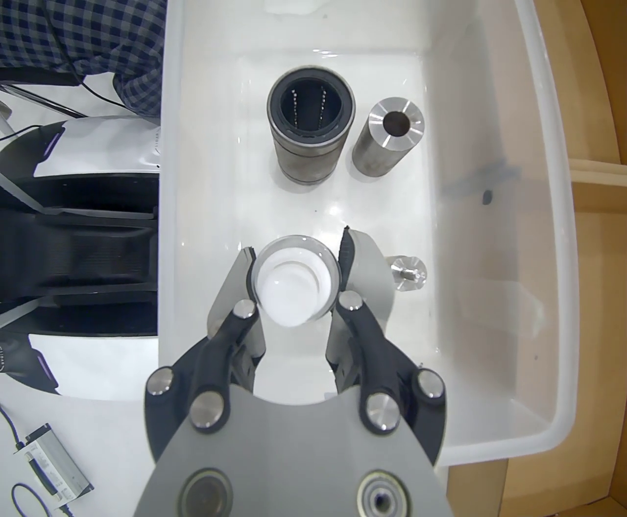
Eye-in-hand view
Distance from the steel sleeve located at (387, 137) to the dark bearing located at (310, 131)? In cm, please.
5.4 cm

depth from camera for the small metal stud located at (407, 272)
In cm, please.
15.0 cm

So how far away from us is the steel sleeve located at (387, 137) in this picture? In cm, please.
14.9 cm

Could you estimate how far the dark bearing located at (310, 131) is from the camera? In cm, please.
13.0 cm

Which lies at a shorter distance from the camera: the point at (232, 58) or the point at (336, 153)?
the point at (336, 153)

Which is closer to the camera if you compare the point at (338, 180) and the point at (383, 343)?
the point at (383, 343)

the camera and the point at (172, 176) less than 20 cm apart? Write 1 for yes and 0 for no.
1

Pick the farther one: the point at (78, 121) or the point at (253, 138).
the point at (78, 121)

